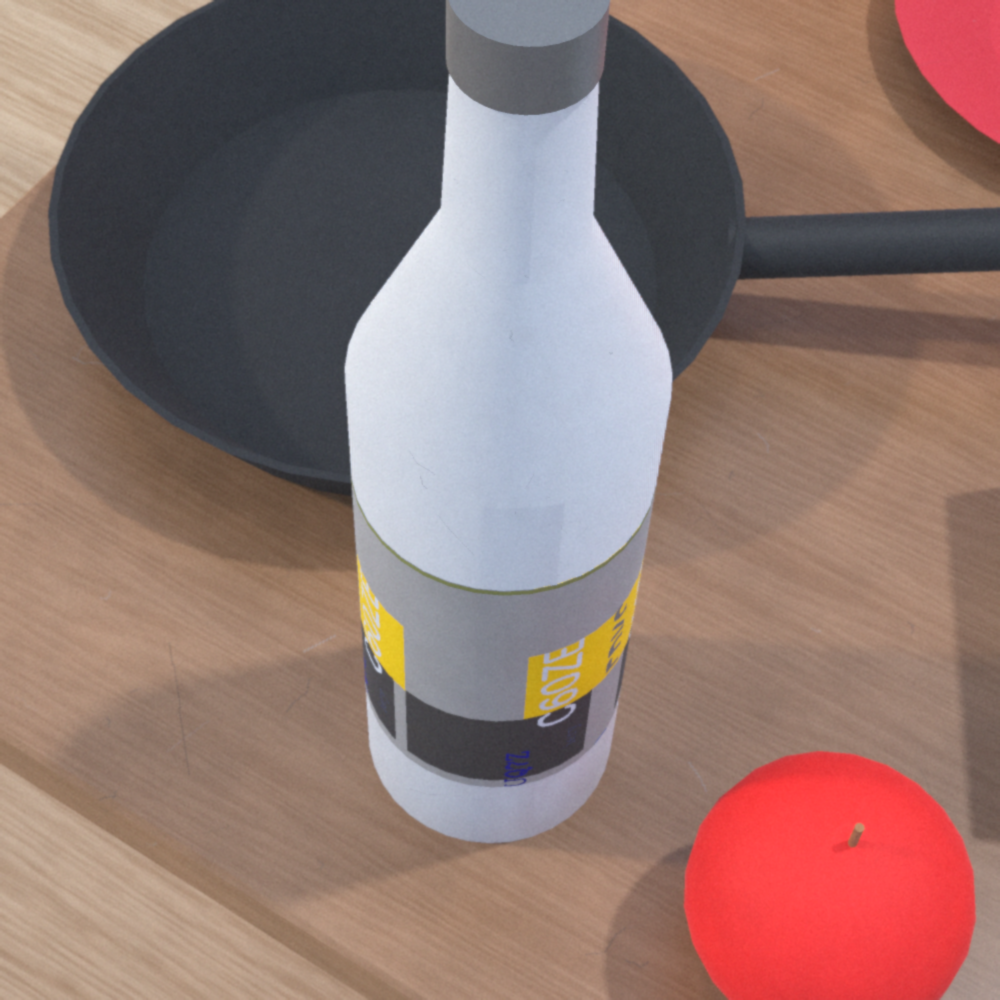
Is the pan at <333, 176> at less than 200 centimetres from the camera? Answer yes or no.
Yes
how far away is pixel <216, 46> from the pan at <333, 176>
6.5 centimetres
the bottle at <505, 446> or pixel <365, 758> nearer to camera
The bottle at <505, 446>
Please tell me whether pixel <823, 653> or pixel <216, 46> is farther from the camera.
Pixel <216, 46>
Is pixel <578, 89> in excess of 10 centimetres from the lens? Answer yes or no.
Yes
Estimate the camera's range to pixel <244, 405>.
66.1 centimetres
